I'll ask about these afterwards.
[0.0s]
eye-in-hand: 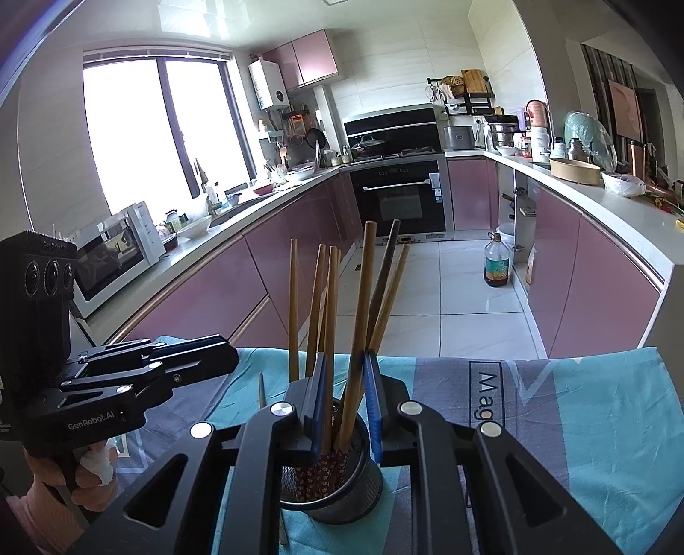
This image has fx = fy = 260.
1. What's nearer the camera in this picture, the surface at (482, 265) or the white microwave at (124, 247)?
the white microwave at (124, 247)
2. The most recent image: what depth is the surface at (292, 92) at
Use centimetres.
roughly 194.5 centimeters
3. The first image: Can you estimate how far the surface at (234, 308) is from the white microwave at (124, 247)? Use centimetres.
roughly 49.3 centimeters
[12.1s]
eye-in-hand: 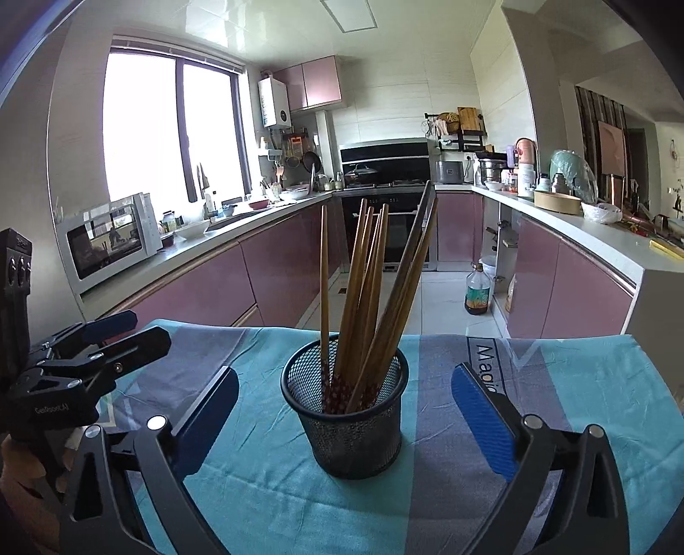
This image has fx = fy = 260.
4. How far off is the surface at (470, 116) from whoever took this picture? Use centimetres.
roughly 185.7 centimeters
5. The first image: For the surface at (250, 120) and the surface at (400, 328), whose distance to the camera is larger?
the surface at (250, 120)
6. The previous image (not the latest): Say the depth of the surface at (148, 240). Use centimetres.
roughly 73.8 centimeters
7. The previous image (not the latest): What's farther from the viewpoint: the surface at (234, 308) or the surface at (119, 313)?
the surface at (234, 308)
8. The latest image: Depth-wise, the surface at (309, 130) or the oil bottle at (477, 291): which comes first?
the oil bottle at (477, 291)
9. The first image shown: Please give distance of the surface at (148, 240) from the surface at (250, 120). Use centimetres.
roughly 163.1 centimeters
